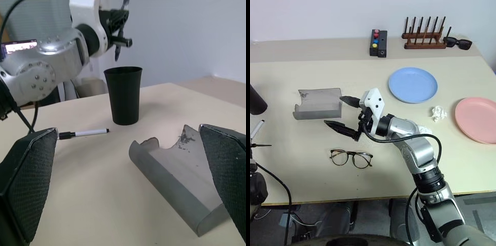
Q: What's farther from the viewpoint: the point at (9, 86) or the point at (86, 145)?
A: The point at (86, 145), by depth.
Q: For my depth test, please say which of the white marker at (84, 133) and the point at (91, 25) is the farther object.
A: Looks like the white marker at (84, 133).
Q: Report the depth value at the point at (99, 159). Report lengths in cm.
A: The point at (99, 159) sits about 33 cm away.
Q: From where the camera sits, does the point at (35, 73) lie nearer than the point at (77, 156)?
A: Yep
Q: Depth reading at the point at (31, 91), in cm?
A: It's roughly 24 cm from the lens.
